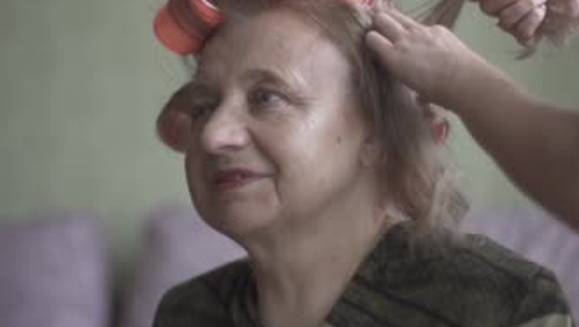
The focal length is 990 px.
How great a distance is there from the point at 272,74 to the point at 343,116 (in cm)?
10

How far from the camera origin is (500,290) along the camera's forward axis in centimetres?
107

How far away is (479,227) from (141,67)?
1082 mm

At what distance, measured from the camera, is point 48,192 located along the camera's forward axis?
9.65ft

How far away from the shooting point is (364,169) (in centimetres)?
124

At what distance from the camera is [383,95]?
122 centimetres

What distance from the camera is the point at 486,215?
273 cm

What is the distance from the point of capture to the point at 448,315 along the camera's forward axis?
3.57 ft

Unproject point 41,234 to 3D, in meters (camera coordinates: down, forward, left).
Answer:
(0.19, 2.69, 0.68)

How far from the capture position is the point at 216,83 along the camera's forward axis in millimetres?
1199

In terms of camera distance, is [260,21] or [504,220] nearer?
[260,21]

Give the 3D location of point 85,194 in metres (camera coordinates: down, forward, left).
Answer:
(0.09, 2.95, 0.61)

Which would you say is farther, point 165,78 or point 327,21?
point 165,78

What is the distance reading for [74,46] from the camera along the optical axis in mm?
2902

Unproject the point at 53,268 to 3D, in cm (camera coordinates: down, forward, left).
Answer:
(28, 264, 63)

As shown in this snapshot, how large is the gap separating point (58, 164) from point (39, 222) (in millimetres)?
252

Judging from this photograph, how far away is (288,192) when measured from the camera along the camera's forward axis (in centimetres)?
114

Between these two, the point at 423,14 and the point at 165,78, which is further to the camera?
the point at 165,78

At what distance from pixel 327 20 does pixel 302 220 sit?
24cm

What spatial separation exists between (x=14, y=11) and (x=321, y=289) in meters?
1.98

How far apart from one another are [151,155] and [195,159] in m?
1.79
